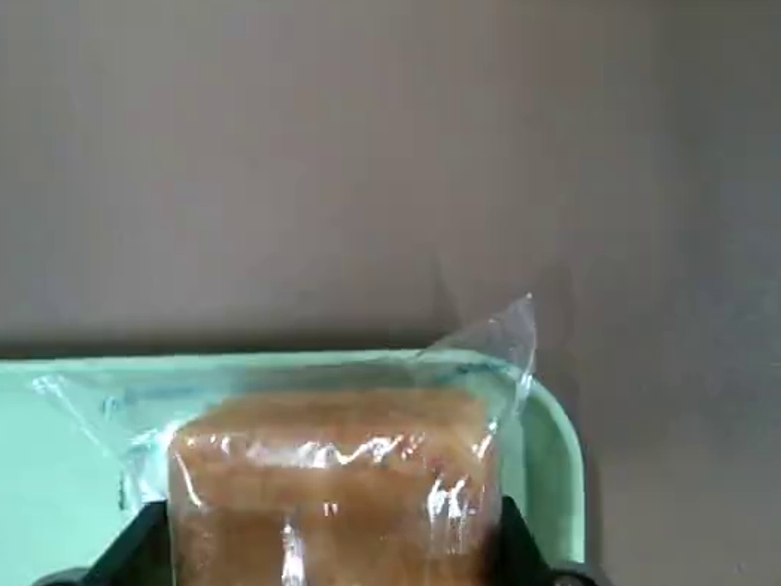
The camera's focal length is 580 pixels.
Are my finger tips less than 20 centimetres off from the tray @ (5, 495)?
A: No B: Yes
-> B
